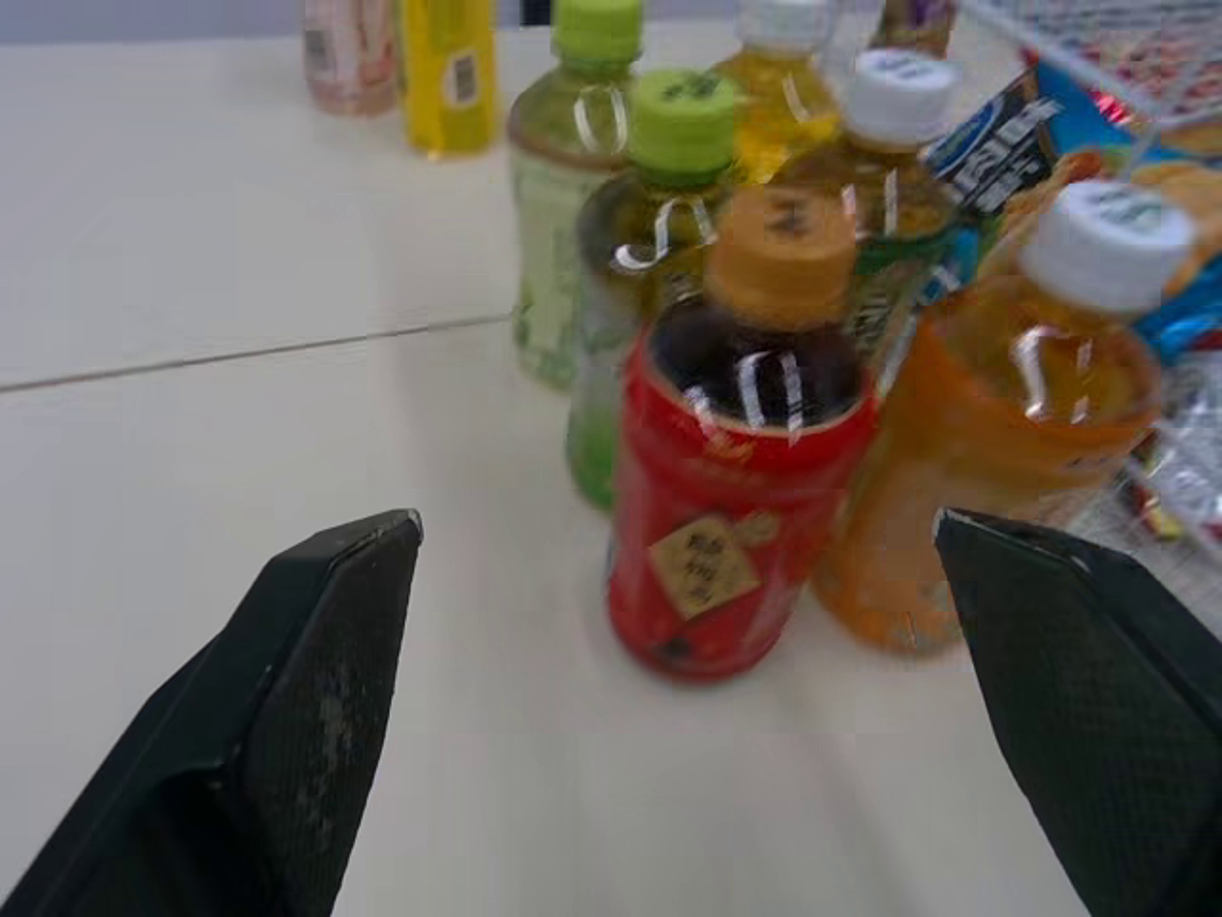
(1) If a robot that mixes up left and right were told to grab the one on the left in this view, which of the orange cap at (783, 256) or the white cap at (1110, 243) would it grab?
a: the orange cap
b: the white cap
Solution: b
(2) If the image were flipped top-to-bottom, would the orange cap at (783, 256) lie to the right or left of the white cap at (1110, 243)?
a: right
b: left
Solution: b
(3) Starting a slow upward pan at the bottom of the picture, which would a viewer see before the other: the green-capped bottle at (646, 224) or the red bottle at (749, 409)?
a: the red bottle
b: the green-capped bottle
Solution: a
